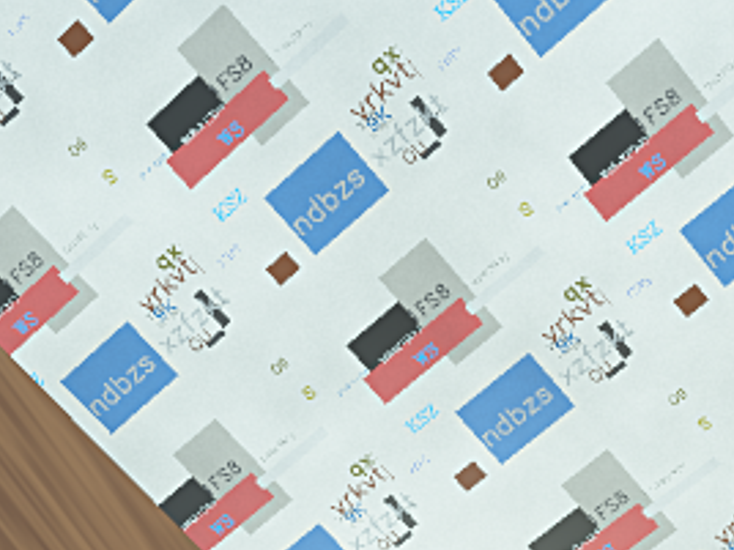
The picture puts the surface at <565, 414> at a depth of 21 cm.
The actual distance between the surface at <373, 395> and the surface at <565, 414> is close to 5 cm.
In camera coordinates, the surface at <373, 395> has a depth of 21 cm.
The surface at <477, 181> appears at a camera distance of 20 cm.
Between the surface at <614, 441> and the surface at <532, 455>, the distance is 2 cm.
